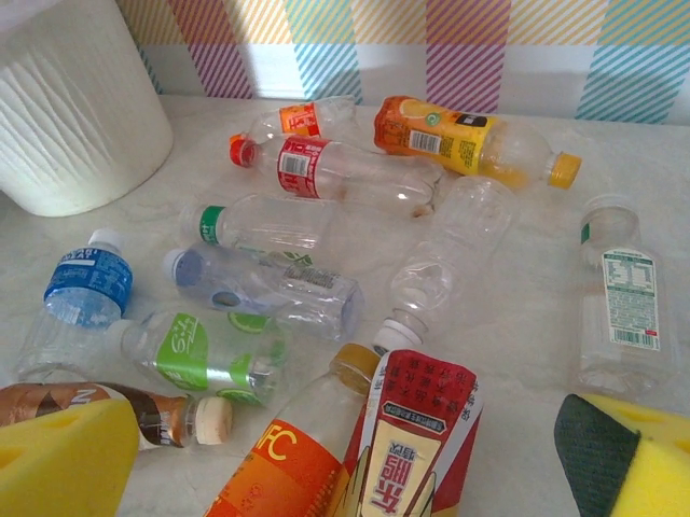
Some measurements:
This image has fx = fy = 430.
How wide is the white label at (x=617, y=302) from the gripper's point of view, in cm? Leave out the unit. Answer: 3.0
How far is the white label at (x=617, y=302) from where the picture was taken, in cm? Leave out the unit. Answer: 26.6
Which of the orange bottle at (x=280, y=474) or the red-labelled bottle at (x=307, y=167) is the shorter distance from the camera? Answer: orange bottle
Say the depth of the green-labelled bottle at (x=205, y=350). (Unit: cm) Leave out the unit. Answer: 29.4
